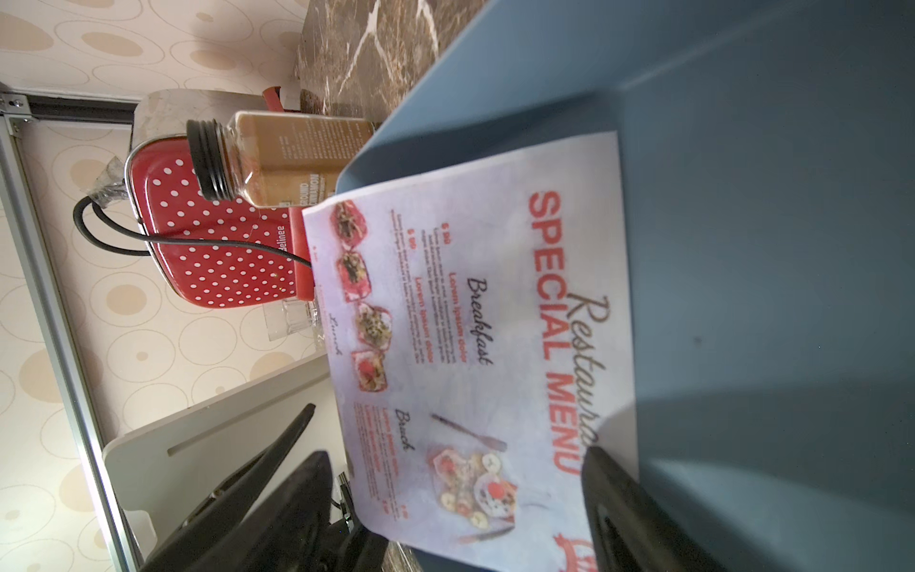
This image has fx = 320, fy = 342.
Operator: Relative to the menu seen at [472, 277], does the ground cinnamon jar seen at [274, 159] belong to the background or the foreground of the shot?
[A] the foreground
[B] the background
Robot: B
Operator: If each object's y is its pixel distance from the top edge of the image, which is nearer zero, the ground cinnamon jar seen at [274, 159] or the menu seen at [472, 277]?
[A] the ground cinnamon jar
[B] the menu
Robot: A
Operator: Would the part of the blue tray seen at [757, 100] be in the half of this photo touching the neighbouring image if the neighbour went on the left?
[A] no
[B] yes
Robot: A
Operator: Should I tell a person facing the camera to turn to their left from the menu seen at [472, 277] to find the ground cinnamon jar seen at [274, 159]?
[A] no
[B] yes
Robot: A
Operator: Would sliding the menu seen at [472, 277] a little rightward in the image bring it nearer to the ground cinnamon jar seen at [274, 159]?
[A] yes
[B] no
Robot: B
